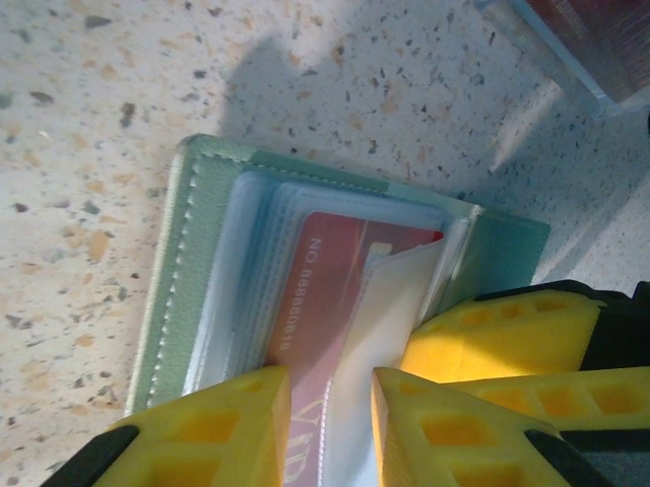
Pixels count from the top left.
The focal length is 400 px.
Question: The distance from the gripper fingertips to the red credit card @ (337, 244) is what, in inches? Answer in JSON.
Answer: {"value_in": 1.3}

